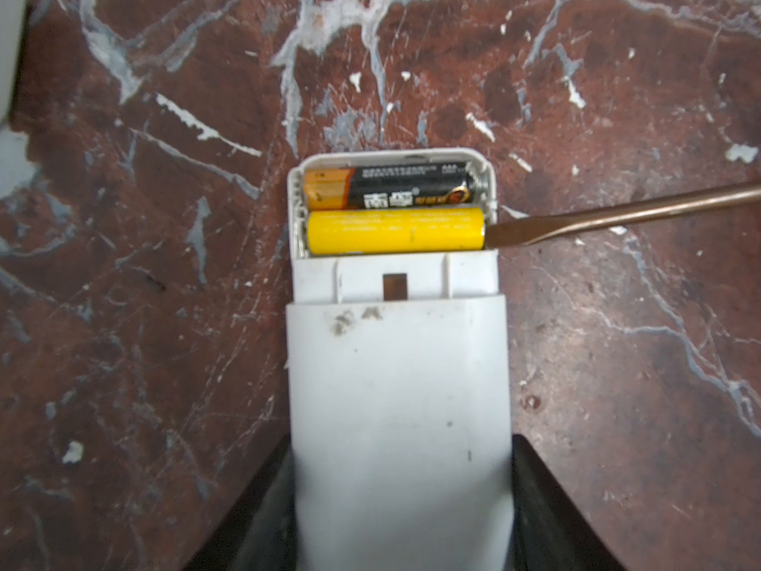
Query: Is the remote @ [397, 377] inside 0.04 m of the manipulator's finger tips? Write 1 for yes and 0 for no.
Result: 1
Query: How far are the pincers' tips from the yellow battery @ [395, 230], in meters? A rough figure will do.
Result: 0.06 m.
